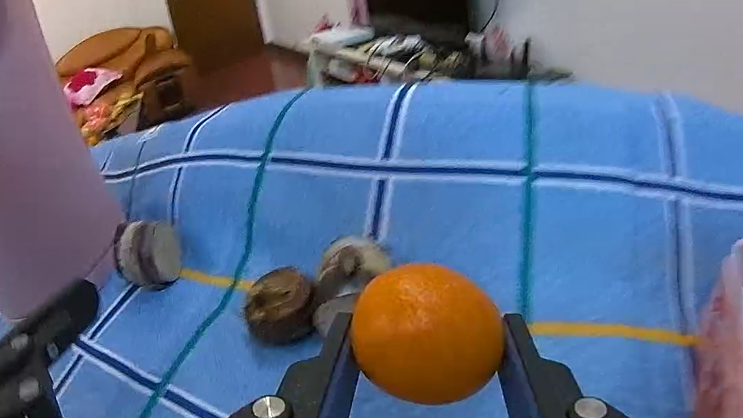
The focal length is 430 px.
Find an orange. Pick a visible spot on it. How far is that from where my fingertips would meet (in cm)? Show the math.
Where the fingertips would meet: at (428, 333), depth ≈ 12.9 cm
Orange: at (426, 331), depth ≈ 9.5 cm
Ahead = object depth - fingertip depth = 9.5 - 12.9 = -3.4 cm
Right of the fingertips ≈ -0.1 cm
Down from the fingertips ≈ -1.0 cm
Distance = sqrt(ahead^2 + right^2 + down^2) = sqrt((-3.4)^2 + (-0.1)^2 + (-1.0)^2) = 3.5 cm
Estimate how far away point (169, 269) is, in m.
0.227
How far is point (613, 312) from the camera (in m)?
0.180
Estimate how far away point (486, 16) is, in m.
1.615
